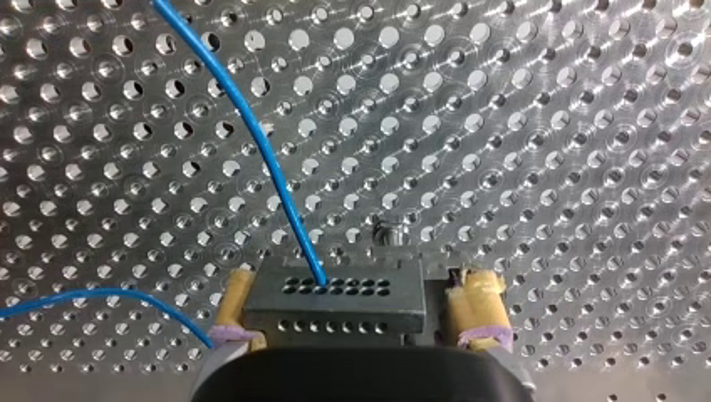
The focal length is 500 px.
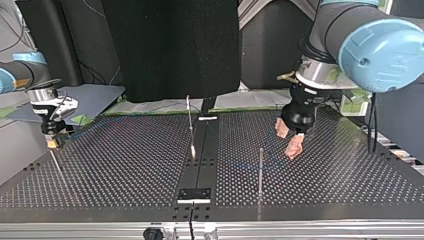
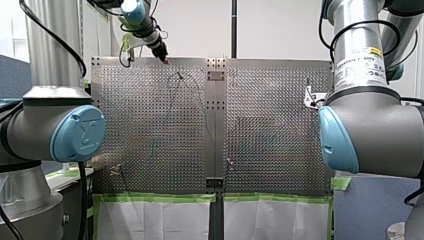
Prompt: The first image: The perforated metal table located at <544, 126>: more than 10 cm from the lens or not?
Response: yes

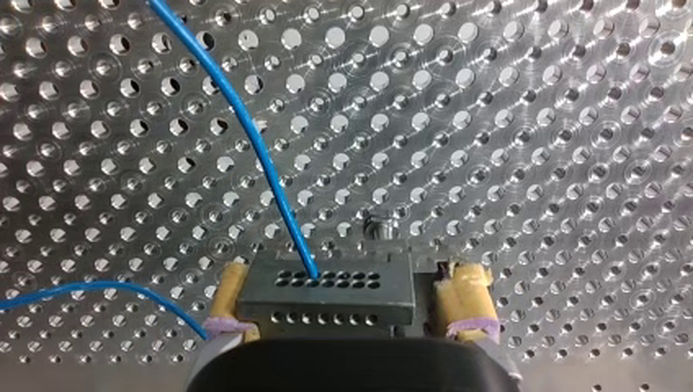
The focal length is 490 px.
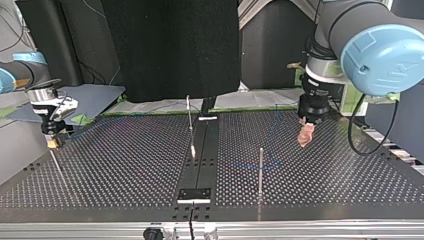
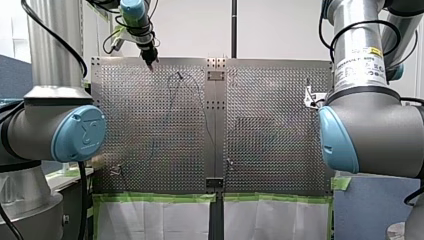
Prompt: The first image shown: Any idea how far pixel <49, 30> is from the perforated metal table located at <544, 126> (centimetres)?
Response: about 23.2 cm

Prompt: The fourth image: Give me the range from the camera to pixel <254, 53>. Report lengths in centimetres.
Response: about 23.0 cm

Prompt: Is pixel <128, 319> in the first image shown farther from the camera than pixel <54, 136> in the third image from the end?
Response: yes

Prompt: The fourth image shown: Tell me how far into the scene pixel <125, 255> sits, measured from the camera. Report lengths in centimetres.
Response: about 28.2 cm

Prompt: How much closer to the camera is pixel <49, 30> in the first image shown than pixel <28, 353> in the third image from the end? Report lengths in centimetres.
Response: 8.9 cm

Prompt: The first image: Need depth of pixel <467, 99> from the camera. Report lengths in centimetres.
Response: about 23.7 cm

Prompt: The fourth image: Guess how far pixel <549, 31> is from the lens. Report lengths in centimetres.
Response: about 22.3 cm

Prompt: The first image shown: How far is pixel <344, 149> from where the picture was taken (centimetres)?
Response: about 24.9 cm

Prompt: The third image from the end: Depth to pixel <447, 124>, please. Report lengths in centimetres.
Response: about 24.3 cm

